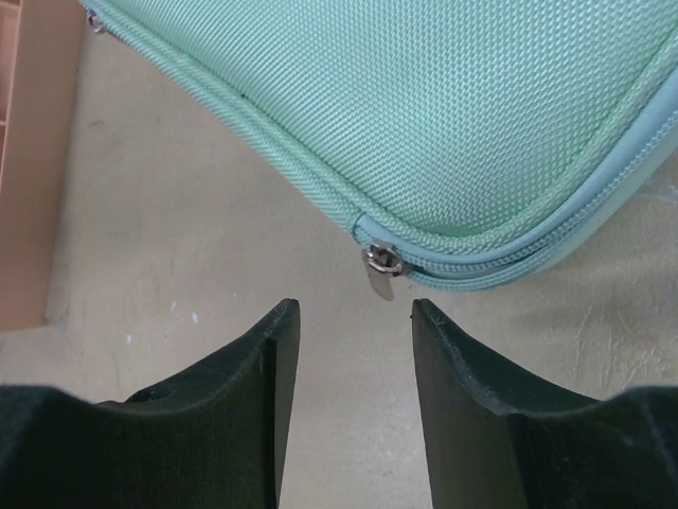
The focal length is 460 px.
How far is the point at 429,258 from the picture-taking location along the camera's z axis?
0.122 metres

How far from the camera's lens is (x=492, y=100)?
0.363 ft

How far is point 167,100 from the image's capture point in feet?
1.023

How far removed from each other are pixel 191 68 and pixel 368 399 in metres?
0.171

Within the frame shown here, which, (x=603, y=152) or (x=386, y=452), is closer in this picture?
(x=603, y=152)

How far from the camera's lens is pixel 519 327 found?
19.6 cm

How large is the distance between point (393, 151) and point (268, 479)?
0.285 feet

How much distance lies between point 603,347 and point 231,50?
0.587 feet

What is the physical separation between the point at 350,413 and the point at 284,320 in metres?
0.138

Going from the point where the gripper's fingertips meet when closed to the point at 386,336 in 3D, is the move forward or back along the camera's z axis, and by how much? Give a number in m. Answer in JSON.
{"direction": "forward", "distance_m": 0.081}

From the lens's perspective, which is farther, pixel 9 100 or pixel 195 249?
pixel 9 100

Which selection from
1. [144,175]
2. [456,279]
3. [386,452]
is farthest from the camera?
[144,175]

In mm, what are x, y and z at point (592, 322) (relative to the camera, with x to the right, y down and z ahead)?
(103, 28, 181)

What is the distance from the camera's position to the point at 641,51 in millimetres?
95

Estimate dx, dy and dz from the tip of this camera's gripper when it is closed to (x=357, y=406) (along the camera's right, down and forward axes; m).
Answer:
(0.004, 0.062, 0.090)

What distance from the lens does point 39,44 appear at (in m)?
0.339

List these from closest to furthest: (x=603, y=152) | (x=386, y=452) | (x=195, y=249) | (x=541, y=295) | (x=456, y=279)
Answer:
(x=603, y=152) → (x=456, y=279) → (x=541, y=295) → (x=386, y=452) → (x=195, y=249)

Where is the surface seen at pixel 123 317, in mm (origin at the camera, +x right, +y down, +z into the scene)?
(-157, 46, 341)

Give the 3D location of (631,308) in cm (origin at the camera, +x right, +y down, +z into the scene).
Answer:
(11.5, 2.1, 17.4)

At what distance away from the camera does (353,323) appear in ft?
0.787

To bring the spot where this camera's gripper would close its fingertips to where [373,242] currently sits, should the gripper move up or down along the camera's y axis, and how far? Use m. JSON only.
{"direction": "up", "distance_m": 0.021}

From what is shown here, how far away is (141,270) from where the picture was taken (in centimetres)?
32.9

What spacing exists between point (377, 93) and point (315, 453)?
0.201 meters

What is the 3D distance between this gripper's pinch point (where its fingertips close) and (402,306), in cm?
8.0

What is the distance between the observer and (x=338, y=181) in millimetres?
136

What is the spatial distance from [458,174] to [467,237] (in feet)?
0.053

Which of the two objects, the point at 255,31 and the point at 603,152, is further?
the point at 255,31
